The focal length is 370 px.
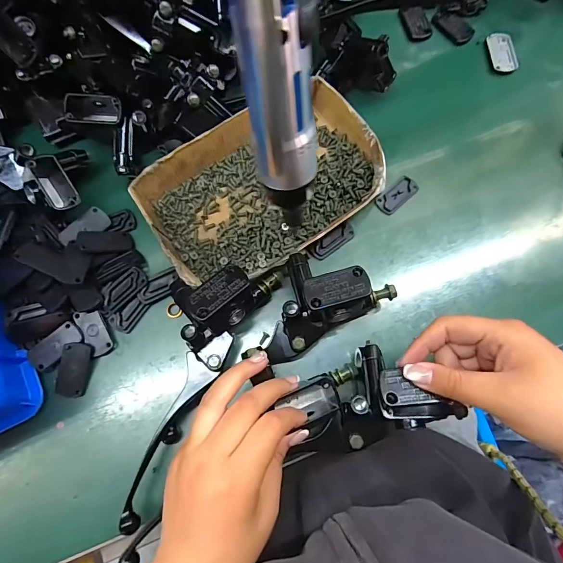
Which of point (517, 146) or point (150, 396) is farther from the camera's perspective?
point (517, 146)

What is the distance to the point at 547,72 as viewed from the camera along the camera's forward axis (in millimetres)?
507

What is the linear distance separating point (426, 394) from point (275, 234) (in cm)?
19.4

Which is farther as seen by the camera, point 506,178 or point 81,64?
point 506,178

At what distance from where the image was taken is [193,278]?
0.329 m

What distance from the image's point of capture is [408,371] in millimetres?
262

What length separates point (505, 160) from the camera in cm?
86.4

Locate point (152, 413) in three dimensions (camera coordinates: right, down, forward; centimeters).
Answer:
(-11.9, 12.1, 33.9)

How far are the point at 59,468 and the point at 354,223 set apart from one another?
0.356m

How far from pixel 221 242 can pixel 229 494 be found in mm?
226

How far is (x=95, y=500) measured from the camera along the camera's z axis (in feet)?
1.054

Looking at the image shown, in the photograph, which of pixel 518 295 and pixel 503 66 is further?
pixel 503 66

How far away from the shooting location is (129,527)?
0.953 feet

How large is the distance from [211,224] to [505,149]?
31.53 inches

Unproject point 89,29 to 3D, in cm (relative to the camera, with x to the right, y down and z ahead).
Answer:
(-17.6, -23.2, 33.7)

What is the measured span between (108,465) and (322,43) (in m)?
0.458

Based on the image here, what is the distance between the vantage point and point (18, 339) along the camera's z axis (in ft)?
1.131

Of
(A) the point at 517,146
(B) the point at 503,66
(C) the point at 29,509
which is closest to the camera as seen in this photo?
(C) the point at 29,509

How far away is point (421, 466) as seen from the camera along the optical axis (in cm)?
33.9

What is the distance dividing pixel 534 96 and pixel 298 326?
0.537 meters

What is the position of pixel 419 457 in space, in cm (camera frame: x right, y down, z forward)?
(13.1, 16.6, 34.7)

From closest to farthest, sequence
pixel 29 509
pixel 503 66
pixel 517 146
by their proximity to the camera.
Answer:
pixel 29 509, pixel 503 66, pixel 517 146

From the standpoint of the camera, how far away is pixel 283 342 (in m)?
0.327
